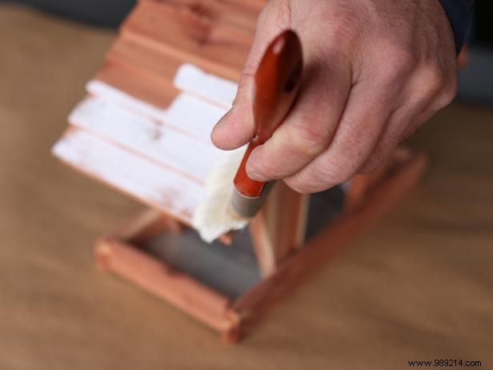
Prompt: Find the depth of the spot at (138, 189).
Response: 63.8 centimeters

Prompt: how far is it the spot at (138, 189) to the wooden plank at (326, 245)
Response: 17.3 centimeters

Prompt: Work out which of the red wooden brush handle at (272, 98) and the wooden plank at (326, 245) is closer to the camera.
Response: the red wooden brush handle

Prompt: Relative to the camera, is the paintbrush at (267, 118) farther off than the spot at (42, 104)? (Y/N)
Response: N

